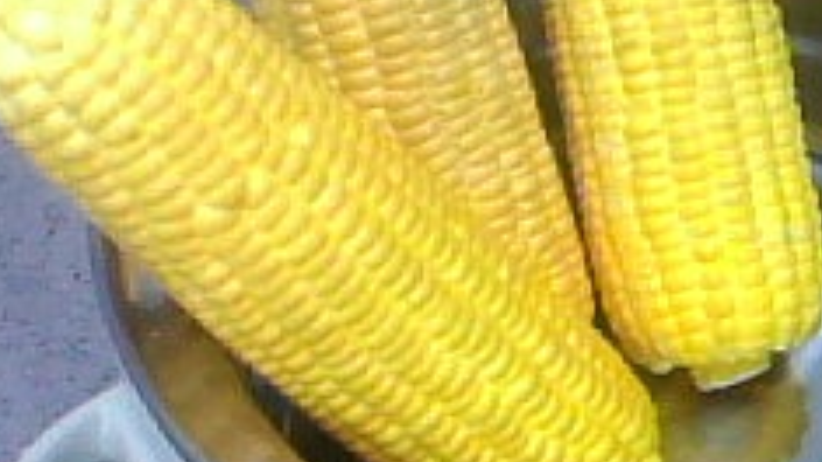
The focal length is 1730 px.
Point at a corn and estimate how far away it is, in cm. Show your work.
Pixel: (309, 239)
Opposite edges: (162, 282), (327, 87)
Apparent size = √((327 − 162)² + (282 − 87)²) = 255 px
Real size ≈ 4.3 cm
Distance = focal length × real size / apparent size = 1730 × 4.3 / 255 = 29.2 cm
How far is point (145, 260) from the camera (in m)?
0.292
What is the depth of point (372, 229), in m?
0.292
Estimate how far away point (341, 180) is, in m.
0.288
